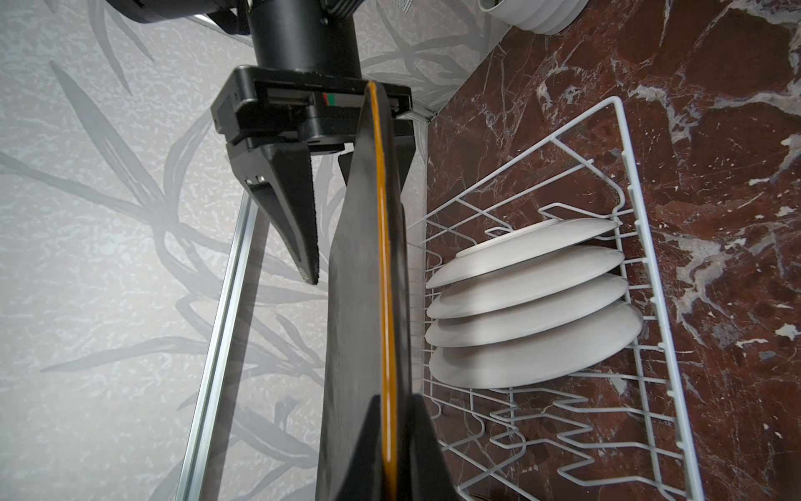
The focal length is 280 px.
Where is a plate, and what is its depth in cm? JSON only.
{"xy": [532, 359], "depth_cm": 19.9}
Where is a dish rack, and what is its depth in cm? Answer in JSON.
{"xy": [563, 418], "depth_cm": 32.6}
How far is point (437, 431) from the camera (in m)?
0.52
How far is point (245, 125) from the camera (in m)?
0.13
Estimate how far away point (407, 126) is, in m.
0.18
